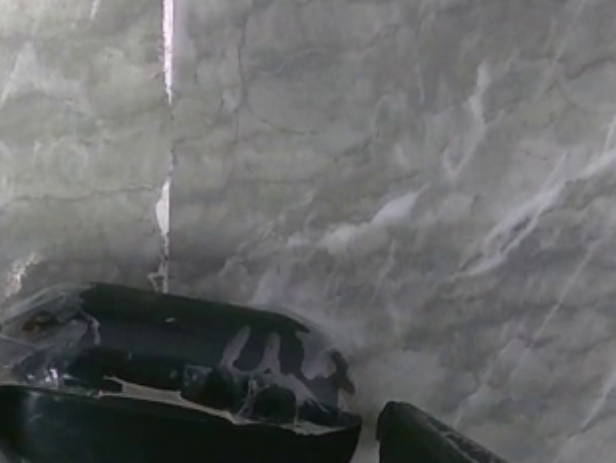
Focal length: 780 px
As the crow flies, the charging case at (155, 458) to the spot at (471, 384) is seven centimetres.
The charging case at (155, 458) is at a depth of twelve centimetres.
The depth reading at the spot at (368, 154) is fourteen centimetres.
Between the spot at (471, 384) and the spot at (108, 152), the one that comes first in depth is the spot at (108, 152).
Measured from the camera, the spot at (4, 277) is fourteen centimetres away.
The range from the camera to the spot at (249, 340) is thirteen centimetres.
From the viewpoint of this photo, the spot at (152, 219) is fourteen centimetres away.
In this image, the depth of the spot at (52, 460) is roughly twelve centimetres.
